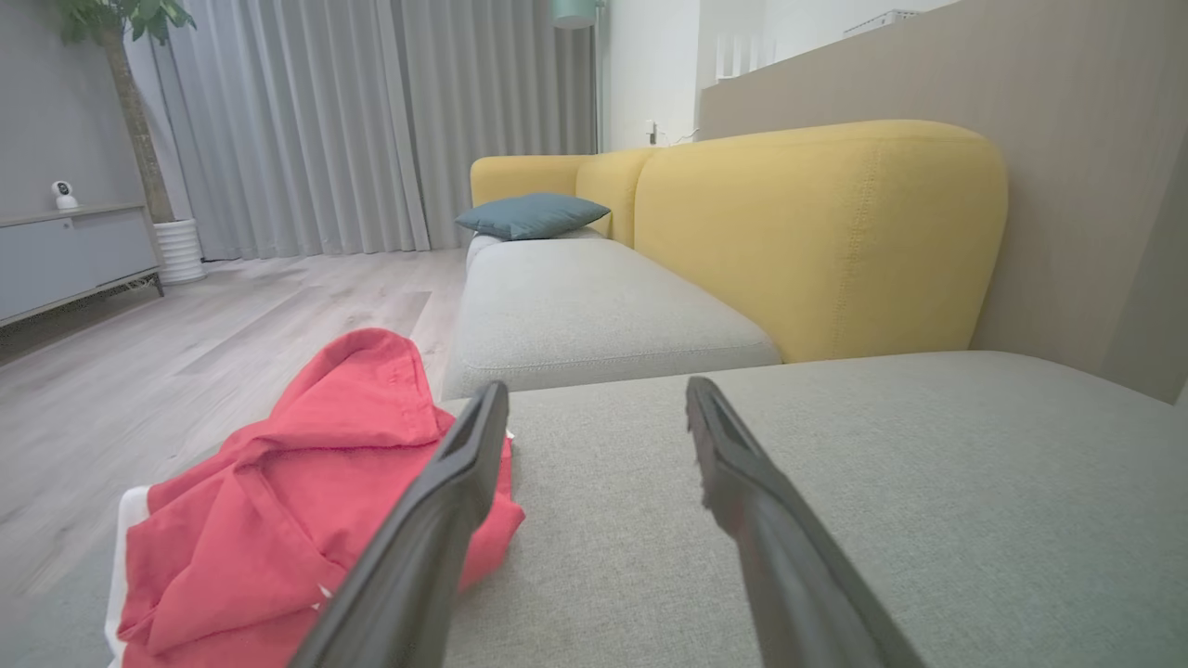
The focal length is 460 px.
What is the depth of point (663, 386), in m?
0.523
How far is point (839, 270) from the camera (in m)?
0.699
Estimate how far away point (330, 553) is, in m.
0.212
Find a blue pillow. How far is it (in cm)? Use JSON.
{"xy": [530, 214], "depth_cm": 176.0}
